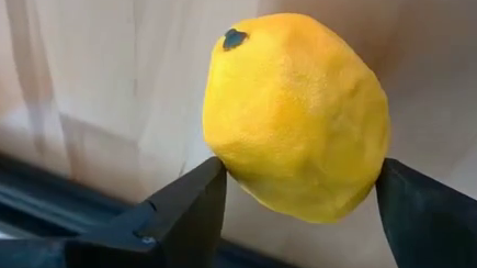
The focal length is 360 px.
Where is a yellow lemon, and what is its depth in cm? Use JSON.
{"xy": [296, 116], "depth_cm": 8.7}
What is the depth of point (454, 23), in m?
0.116
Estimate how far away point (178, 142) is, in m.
0.184
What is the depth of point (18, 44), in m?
0.169
